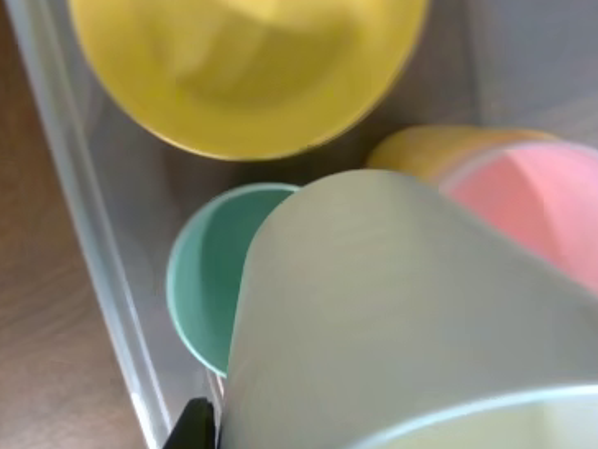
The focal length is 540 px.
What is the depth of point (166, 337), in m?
0.294
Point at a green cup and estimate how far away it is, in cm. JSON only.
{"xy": [207, 254], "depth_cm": 20.0}
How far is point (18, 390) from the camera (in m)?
0.307
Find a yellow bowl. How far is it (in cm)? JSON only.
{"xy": [248, 35], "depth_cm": 22.7}
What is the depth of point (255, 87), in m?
0.228
